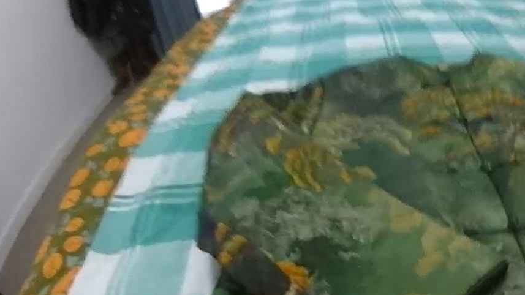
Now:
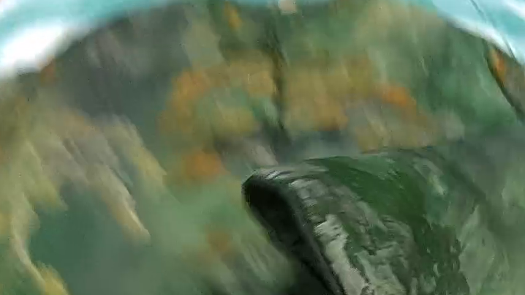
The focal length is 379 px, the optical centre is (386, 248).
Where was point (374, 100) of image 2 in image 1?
[507, 105]
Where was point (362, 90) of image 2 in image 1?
[500, 101]
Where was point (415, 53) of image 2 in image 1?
[522, 83]
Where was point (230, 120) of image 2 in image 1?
[439, 115]
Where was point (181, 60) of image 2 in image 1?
[401, 91]
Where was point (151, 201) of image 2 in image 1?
[411, 142]
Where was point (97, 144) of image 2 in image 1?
[369, 123]
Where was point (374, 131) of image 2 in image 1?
[511, 117]
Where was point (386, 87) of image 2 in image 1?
[511, 98]
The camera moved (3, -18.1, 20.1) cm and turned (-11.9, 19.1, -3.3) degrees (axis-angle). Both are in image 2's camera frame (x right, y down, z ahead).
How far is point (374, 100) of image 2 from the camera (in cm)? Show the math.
In image 1: (507, 105)
Lens distortion: too large to triangulate
Estimated depth ~ 24.2 cm
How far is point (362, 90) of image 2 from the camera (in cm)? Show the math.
In image 1: (500, 101)
Lens distortion: too large to triangulate
Estimated depth ~ 24.4 cm
